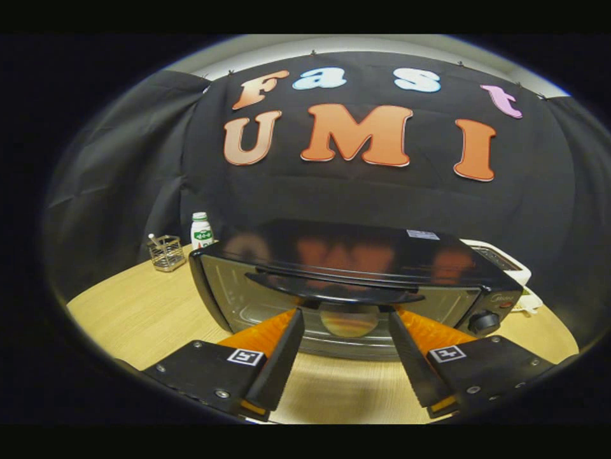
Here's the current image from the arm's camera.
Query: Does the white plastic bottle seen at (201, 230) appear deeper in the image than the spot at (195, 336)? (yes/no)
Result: Yes.
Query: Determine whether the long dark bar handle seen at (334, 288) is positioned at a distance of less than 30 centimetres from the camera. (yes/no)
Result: Yes.
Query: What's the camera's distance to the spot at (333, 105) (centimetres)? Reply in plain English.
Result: In this image, the depth of the spot at (333, 105) is roughly 63.8 centimetres.
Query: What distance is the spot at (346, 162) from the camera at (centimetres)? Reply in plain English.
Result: Seen from the camera, the spot at (346, 162) lies at a depth of 69.7 centimetres.
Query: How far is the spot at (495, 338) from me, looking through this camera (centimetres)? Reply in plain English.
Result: The distance between the lens and the spot at (495, 338) is 5.4 centimetres.
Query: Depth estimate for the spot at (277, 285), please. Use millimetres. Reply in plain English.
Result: The distance from the camera to the spot at (277, 285) is 166 millimetres.
